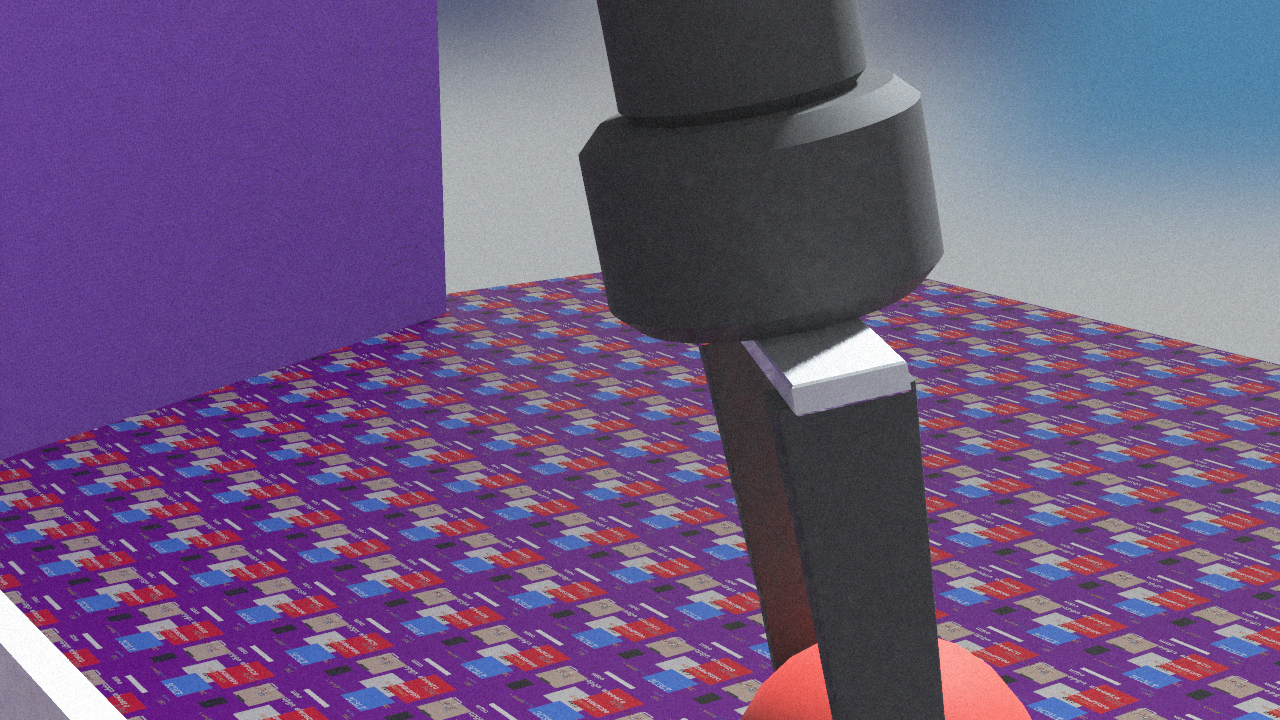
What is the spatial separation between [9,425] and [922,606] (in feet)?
13.919

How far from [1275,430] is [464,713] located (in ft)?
7.788

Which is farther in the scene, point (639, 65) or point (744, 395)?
point (744, 395)

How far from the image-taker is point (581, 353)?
5.269 meters

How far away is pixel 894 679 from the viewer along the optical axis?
372 millimetres

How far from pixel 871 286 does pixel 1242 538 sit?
3613 millimetres

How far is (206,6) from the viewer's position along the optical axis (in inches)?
185.80

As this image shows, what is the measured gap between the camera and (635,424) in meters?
4.581

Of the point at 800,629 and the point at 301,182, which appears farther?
the point at 301,182

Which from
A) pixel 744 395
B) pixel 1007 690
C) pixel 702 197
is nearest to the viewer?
pixel 702 197

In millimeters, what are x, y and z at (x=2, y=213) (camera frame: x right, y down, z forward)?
(-1428, -328, 4243)

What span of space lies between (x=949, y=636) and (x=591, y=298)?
283.6cm

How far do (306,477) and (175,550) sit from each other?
19.69 inches

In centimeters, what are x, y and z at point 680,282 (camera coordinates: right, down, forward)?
(0.8, -1.5, 37.1)

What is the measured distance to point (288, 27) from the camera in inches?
196.50

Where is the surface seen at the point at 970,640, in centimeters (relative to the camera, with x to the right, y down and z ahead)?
(57.2, 48.5, 327.5)

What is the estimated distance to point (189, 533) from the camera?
3830mm

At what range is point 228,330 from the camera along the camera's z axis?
4.932 metres

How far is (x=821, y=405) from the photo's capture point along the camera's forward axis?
13.47 inches

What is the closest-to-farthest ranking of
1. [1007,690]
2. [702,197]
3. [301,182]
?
[702,197], [1007,690], [301,182]

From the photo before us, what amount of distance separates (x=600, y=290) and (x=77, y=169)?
80.65 inches

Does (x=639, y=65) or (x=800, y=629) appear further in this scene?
(x=800, y=629)

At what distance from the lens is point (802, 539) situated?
1.179ft
